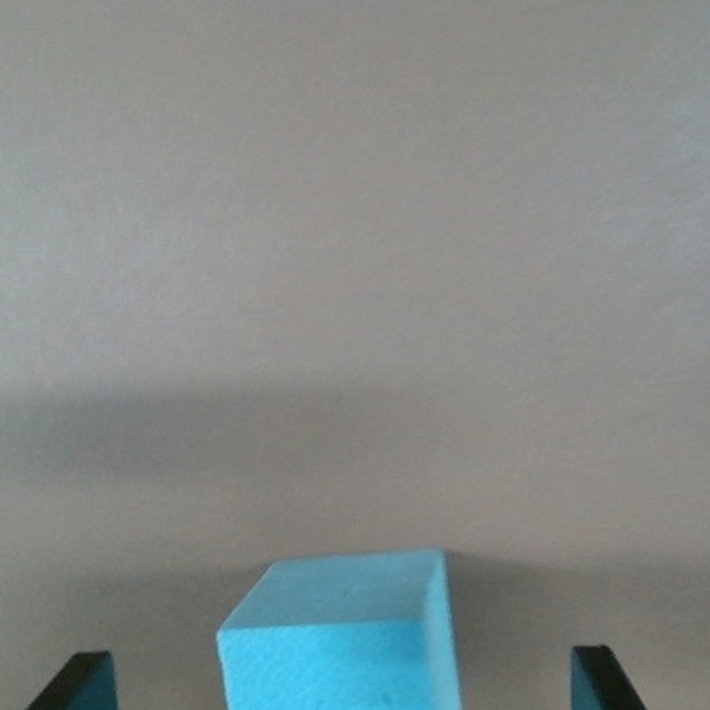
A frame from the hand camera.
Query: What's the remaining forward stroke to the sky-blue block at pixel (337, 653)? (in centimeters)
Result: 4.2 cm
